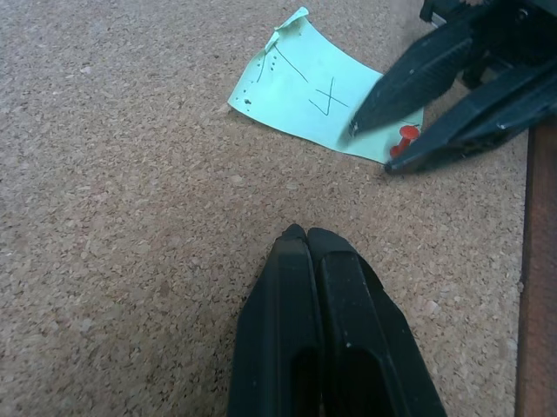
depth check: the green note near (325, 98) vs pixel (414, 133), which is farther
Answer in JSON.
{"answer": "green note near (325, 98)"}
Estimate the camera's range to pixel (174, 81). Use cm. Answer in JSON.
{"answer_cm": 14.3}
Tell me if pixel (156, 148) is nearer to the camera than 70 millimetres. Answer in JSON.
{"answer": false}
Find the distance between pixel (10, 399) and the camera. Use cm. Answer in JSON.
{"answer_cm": 7.8}
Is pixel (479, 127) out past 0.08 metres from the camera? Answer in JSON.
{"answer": true}
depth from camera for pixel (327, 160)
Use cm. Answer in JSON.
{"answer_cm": 12.7}
